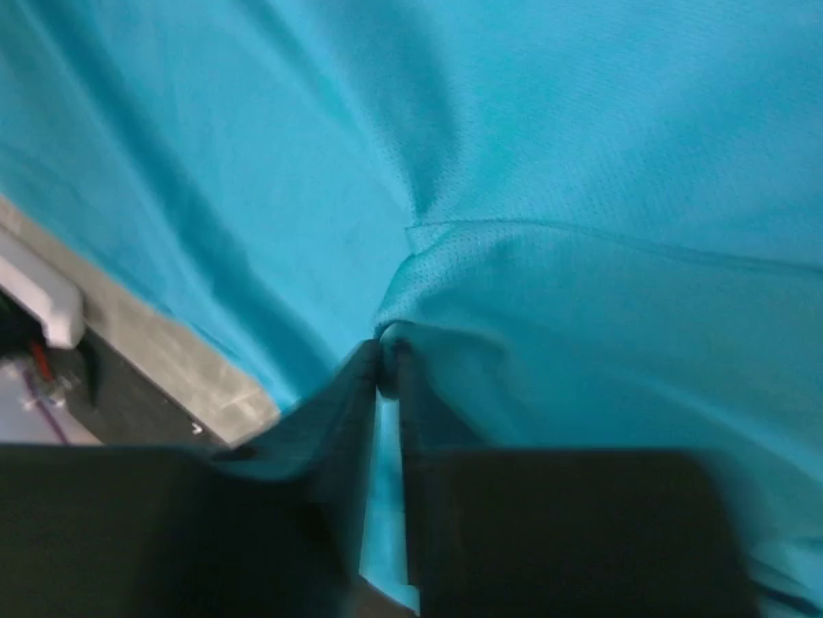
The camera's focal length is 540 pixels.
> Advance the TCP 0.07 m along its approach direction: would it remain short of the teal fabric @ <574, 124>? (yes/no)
no
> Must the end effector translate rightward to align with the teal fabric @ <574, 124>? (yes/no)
yes
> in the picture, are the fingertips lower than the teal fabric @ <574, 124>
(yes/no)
yes
